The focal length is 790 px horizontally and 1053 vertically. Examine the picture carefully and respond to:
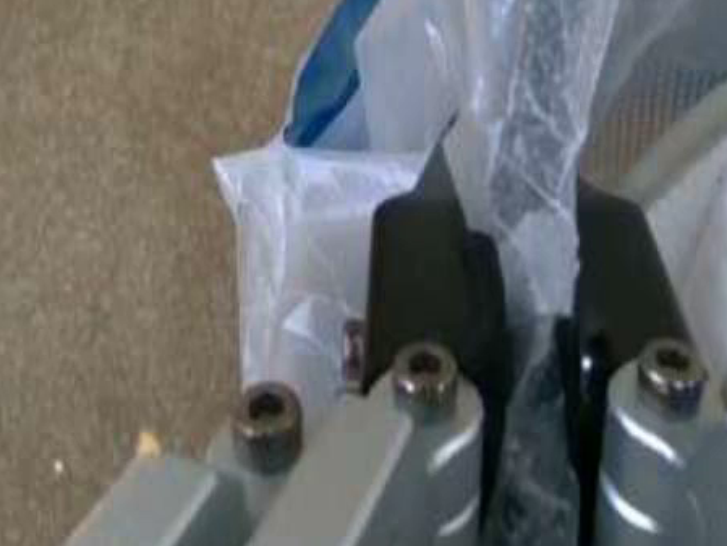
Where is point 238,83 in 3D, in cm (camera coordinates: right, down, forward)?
(-7.6, -8.8, 48.9)

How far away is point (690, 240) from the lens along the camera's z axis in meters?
0.14

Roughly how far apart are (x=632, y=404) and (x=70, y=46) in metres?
0.43

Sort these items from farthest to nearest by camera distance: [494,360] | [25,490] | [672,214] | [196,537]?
1. [25,490]
2. [672,214]
3. [494,360]
4. [196,537]

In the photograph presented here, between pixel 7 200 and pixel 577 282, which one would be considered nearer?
pixel 577 282

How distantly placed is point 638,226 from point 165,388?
349 mm

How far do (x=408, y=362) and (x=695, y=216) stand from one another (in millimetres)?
74

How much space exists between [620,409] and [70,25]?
43.6cm

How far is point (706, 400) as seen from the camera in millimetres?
93

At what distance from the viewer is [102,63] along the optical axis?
463 millimetres

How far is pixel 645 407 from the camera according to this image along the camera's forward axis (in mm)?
93

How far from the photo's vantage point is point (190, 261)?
17.83 inches

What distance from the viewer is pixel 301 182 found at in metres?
0.17

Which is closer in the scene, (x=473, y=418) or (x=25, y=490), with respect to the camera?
(x=473, y=418)

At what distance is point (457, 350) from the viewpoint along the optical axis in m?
0.10

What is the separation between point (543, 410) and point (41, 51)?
413 mm

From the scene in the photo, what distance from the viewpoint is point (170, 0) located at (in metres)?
0.49

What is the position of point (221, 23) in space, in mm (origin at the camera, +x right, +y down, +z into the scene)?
(-88, -118, 495)

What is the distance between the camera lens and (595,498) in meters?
0.10

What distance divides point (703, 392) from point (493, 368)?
0.087 feet

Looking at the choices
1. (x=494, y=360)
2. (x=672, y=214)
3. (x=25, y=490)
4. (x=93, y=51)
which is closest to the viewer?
(x=494, y=360)

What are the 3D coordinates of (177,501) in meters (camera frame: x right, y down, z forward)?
(-0.019, 0.017, 0.083)

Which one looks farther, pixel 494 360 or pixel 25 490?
pixel 25 490
